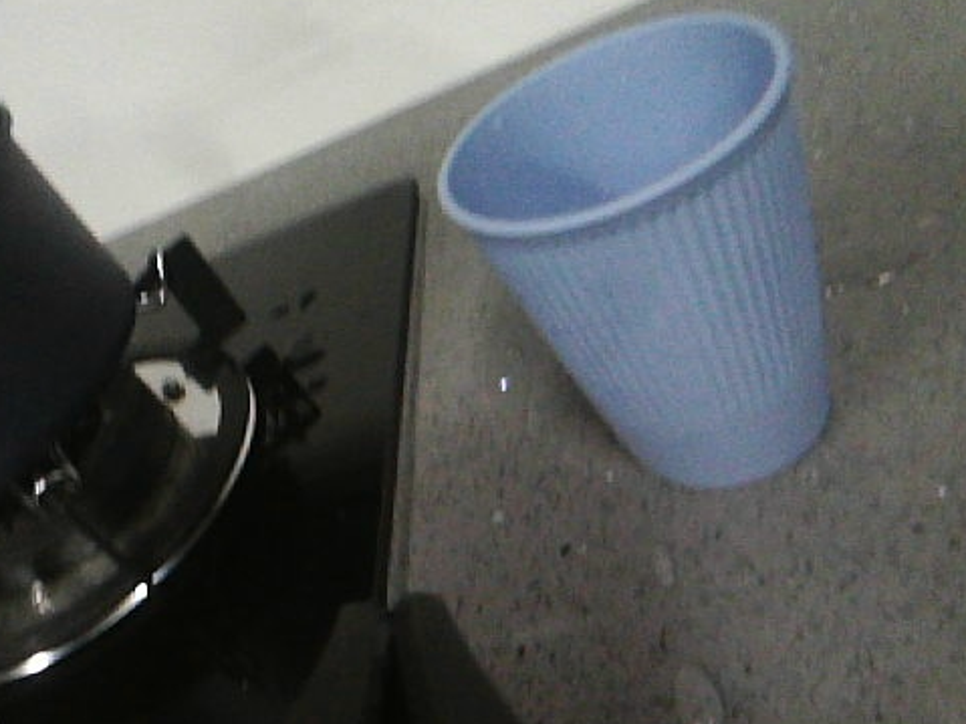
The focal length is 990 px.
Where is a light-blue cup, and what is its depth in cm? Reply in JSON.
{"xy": [606, 222], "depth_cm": 19.7}
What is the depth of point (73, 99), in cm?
57.3
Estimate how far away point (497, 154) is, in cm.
25.5
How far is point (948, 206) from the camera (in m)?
0.32
